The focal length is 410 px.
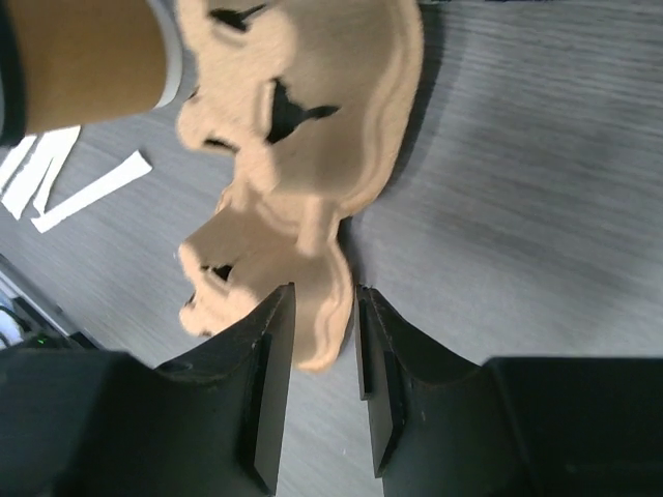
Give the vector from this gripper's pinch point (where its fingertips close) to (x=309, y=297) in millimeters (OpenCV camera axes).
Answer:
(-9, 6, 47)

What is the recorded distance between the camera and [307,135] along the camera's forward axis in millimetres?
149

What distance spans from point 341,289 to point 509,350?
0.08 metres

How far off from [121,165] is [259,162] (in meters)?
0.19

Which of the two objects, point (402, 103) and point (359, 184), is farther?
point (359, 184)

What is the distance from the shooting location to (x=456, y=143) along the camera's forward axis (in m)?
0.15

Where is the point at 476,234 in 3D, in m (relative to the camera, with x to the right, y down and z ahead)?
(0.057, -0.005, 0.162)

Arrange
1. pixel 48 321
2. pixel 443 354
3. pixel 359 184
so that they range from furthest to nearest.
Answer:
pixel 48 321 > pixel 359 184 > pixel 443 354

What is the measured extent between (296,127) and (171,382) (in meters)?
0.12

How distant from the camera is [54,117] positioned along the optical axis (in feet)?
0.59

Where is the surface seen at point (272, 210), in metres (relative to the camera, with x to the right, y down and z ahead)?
(-0.030, -0.019, 0.203)

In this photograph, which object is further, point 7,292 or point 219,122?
point 7,292

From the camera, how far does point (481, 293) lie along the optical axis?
0.17 m

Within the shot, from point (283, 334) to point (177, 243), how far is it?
20.1 cm

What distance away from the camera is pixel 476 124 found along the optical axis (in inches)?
5.86

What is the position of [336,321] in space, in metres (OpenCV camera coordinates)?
(0.002, 0.037, 0.206)

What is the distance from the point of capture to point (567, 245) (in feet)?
0.47

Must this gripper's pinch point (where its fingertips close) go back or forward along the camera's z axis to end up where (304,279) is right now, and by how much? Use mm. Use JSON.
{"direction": "forward", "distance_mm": 43}

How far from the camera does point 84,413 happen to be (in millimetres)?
32

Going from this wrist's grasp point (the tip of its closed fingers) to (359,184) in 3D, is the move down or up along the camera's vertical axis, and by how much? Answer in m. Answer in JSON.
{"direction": "up", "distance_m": 0.045}

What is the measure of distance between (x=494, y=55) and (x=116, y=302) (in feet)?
1.21

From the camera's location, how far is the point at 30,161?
373mm

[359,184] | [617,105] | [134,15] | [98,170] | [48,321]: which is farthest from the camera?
[48,321]

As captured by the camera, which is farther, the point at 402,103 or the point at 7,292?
the point at 7,292

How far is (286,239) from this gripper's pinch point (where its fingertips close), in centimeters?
5.3

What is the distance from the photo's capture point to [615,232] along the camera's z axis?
0.443 feet
